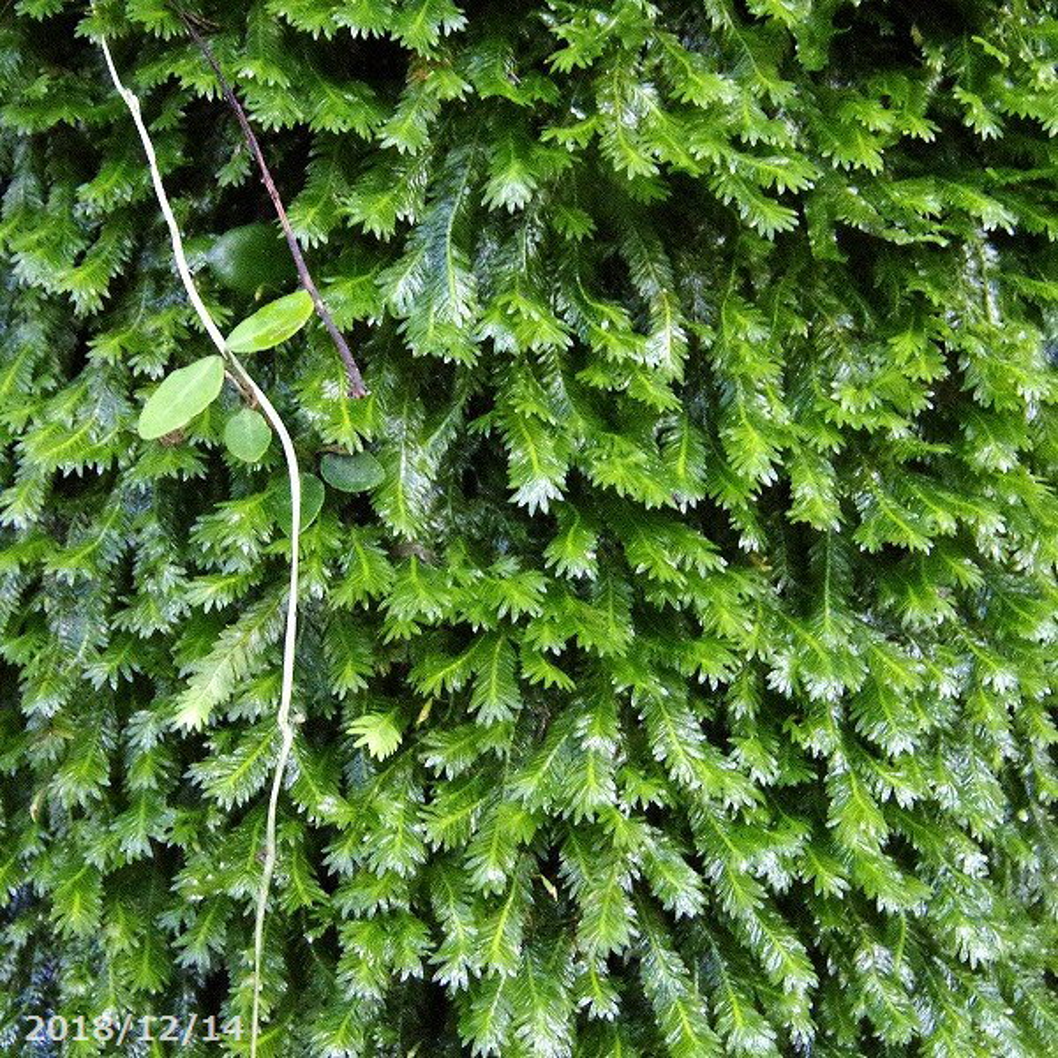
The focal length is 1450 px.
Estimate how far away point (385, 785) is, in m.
0.171
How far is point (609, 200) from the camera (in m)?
0.174
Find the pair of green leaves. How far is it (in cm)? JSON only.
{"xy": [210, 376], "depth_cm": 16.3}
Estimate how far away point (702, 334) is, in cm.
17.2
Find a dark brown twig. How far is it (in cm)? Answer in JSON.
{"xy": [281, 212], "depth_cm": 16.7}
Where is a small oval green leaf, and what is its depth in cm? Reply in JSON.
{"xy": [253, 260], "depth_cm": 17.3}
